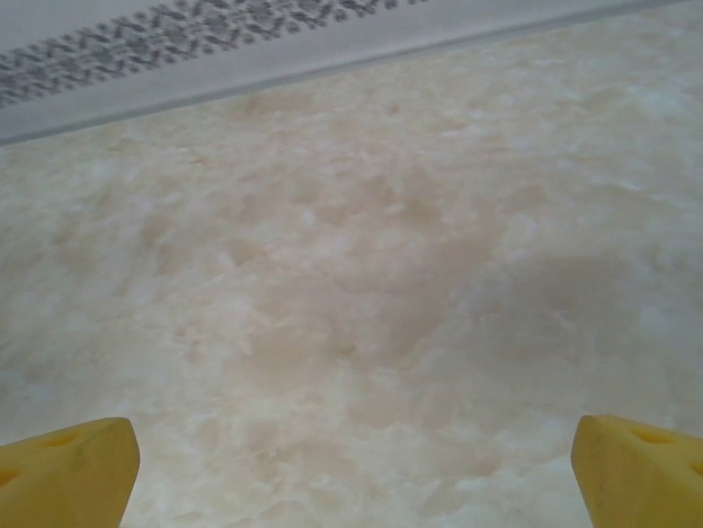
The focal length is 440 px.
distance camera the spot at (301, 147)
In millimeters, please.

466 mm.

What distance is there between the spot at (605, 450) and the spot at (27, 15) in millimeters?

746 mm.

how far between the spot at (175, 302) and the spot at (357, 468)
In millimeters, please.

225 mm.

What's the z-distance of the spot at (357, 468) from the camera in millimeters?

273 mm.

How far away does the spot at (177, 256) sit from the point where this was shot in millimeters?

432 mm.

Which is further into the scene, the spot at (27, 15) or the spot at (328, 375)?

The spot at (27, 15).

